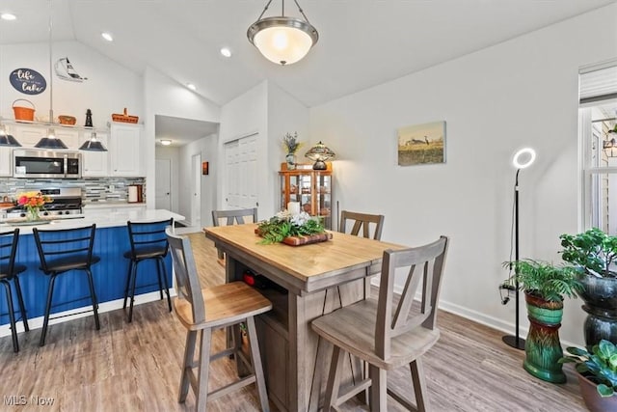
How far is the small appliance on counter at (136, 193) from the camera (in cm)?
550.0
